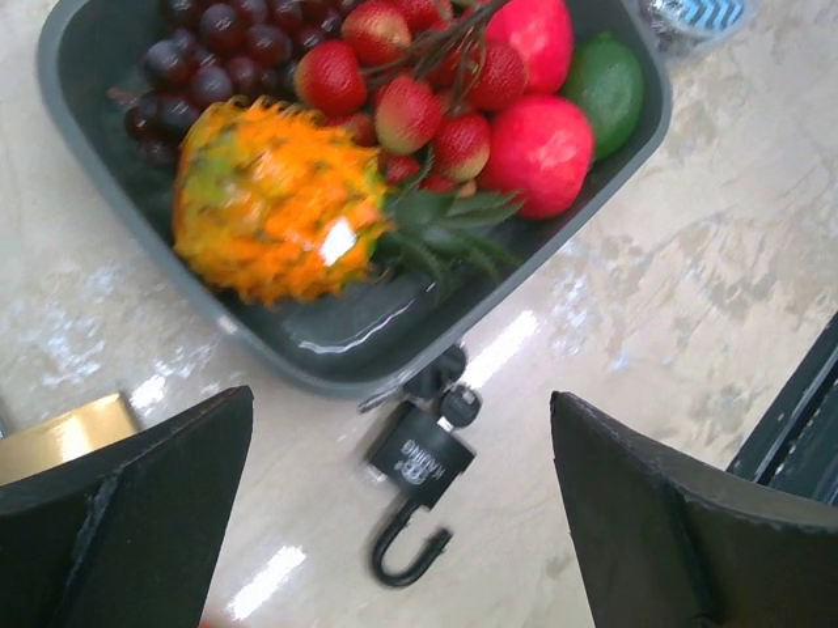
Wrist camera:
(1) how far forward along the approach axis is the lime relative to the finger tips
(A) 13.5 centimetres (B) 26.6 centimetres
Solution: (B) 26.6 centimetres
(2) Do I correct left or right to get aligned with the lime?
(A) left (B) right
Solution: (B) right
